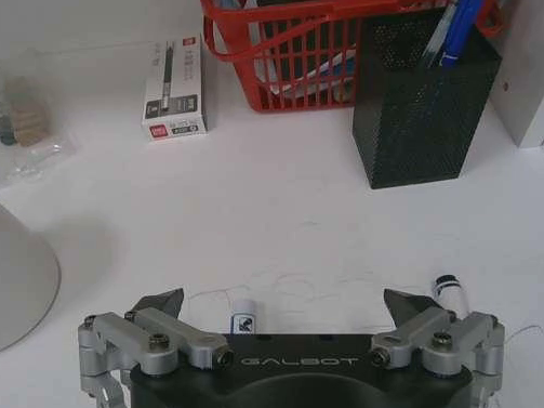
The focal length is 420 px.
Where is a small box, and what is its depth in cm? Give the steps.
Pixel: (174, 109)
Opposite edges: (146, 89), (201, 86)
Size in pixels = √((201 - 146)² + (89 - 86)²) = 55 px
Physical size ≈ 5.6 cm
Distance = focal length × physical size / size in pixels = 420 × 5.6 / 55 = 42.8 cm
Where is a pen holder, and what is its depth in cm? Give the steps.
Pixel: (416, 115)
Opposite edges: (356, 94), (483, 106)
Size in pixels = √((483 - 356)² + (106 - 94)²) = 128 px
Physical size ≈ 9.1 cm
Distance = focal length × physical size / size in pixels = 420 × 9.1 / 128 = 29.9 cm
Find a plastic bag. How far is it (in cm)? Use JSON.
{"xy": [23, 142], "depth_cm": 40.8}
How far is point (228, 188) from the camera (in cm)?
35.8
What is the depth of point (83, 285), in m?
0.312
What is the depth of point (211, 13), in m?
0.321
